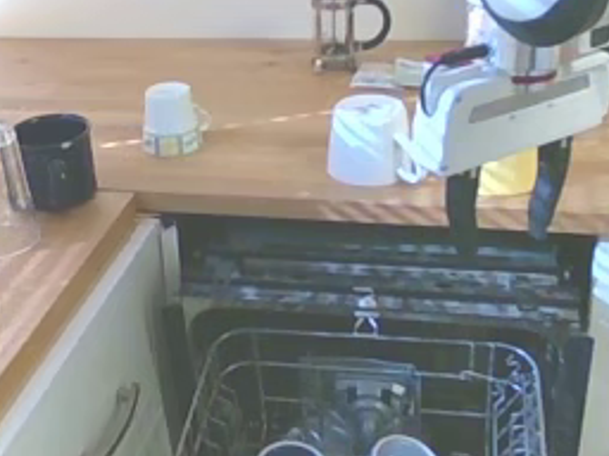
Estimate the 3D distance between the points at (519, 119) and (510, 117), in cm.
1.2
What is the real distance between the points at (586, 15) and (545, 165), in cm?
26.5
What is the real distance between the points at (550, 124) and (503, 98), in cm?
6.4
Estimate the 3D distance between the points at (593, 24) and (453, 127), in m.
0.151
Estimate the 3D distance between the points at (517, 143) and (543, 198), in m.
0.088
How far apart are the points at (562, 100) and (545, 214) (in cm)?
11.1
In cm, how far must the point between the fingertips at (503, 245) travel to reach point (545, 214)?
4.7
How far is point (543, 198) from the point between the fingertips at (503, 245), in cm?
5.5
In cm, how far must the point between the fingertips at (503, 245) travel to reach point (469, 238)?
5.9
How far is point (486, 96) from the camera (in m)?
0.740
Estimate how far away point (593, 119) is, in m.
0.811
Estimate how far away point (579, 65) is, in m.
0.765
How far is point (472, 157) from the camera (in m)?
0.753
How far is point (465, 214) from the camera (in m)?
0.786
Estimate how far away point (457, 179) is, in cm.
77.2
